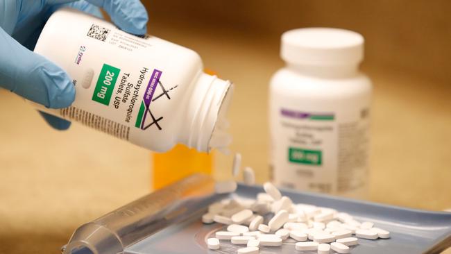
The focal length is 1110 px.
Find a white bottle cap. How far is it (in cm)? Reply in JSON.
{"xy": [322, 46], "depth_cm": 62.5}
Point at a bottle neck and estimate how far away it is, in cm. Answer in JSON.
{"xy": [205, 110], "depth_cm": 54.5}
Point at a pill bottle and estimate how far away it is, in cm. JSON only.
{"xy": [136, 84], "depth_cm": 53.9}
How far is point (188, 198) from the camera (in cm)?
60.2
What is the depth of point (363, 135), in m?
0.64
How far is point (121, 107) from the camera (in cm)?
54.1
